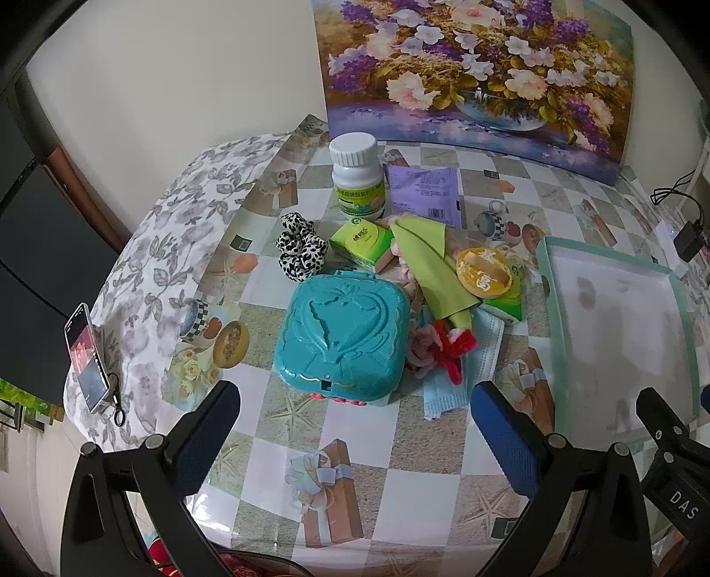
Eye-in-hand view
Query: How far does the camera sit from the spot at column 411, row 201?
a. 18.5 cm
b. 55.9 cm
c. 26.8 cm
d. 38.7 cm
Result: c. 26.8 cm
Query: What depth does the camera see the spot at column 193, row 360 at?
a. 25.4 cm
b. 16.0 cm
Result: a. 25.4 cm
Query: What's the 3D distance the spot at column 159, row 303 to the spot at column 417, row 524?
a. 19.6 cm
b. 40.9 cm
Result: b. 40.9 cm
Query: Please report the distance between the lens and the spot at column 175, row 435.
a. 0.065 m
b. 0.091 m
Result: a. 0.065 m
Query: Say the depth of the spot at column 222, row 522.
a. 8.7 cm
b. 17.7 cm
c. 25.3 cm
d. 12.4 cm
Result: b. 17.7 cm
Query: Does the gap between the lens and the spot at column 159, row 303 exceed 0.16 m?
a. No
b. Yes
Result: b. Yes
